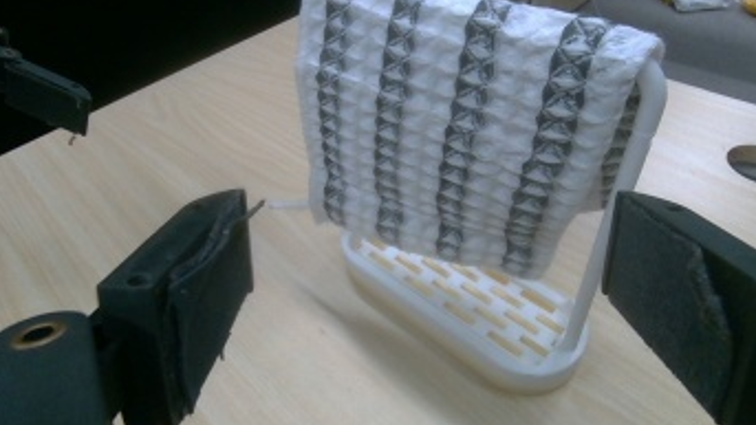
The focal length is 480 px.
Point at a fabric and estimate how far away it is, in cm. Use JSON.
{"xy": [466, 89], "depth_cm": 18.0}
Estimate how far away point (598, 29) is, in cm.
14.8
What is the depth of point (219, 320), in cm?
8.0
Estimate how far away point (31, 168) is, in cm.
45.0
